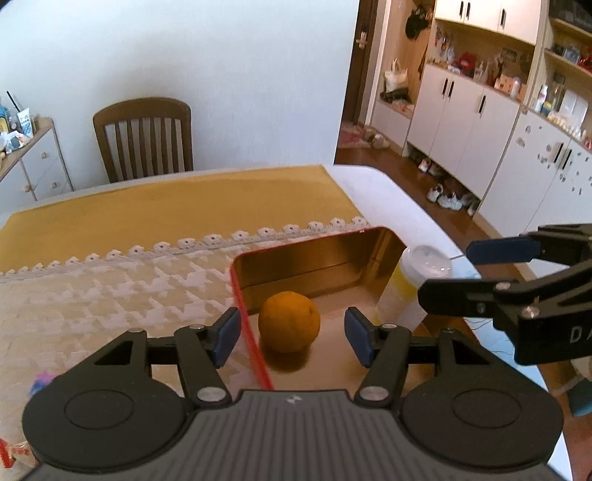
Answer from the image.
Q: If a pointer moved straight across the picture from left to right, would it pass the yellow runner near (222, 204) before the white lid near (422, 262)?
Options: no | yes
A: yes
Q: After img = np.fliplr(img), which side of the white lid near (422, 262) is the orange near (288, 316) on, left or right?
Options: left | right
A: right
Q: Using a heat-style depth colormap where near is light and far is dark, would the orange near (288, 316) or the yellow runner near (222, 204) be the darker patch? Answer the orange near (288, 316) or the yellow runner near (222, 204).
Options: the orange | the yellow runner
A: the yellow runner
